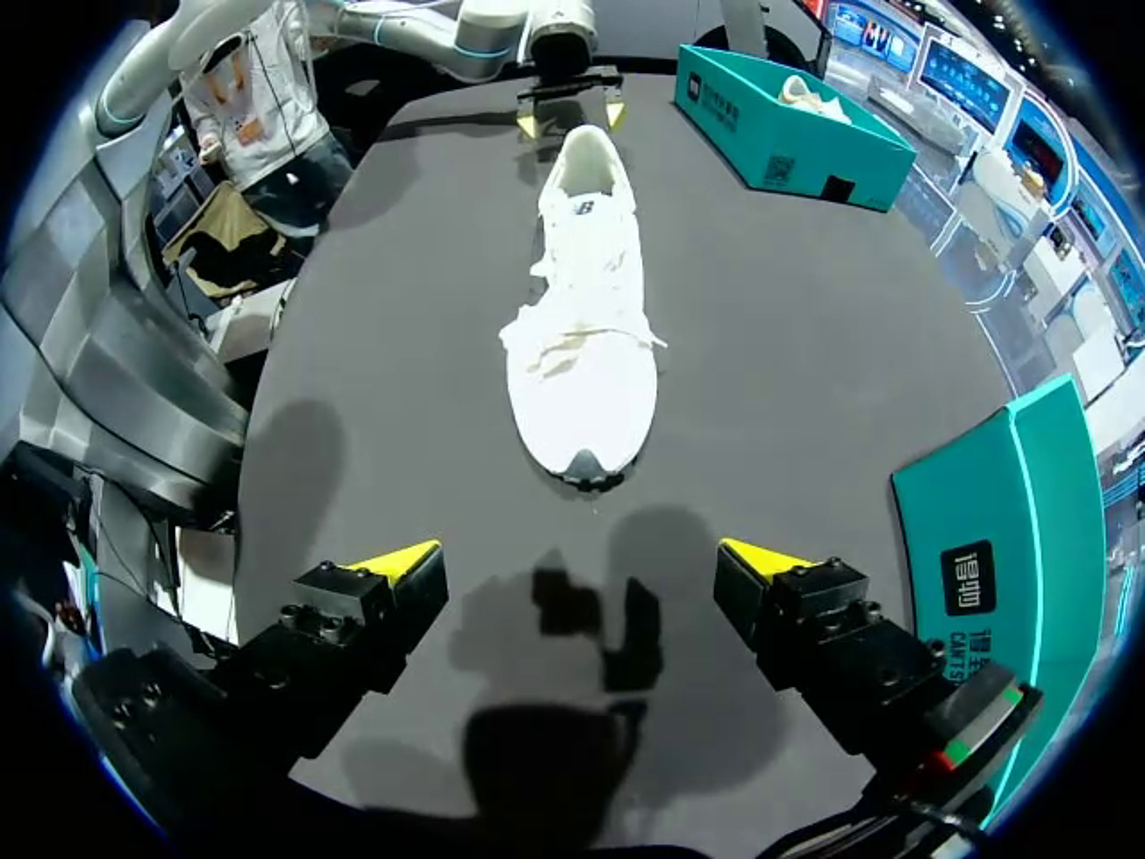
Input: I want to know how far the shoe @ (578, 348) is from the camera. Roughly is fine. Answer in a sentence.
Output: The range from the camera to the shoe @ (578, 348) is 24 cm.
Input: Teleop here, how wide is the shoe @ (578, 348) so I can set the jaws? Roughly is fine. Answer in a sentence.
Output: The true width of the shoe @ (578, 348) is 9 cm.
